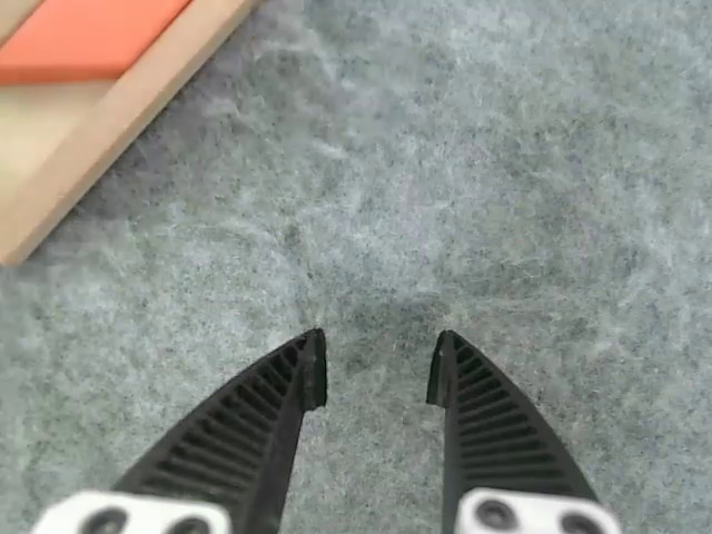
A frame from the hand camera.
How far from the camera would you say point (358, 388) is? -> approx. 6.0 inches
What's the spatial distance between point (187, 361) and point (502, 195)? -> approx. 4.2 inches
Point (282, 266) — depth? -> approx. 5.8 inches
For this image, is point (664, 70) less than 9 inches away from the camera? -> yes
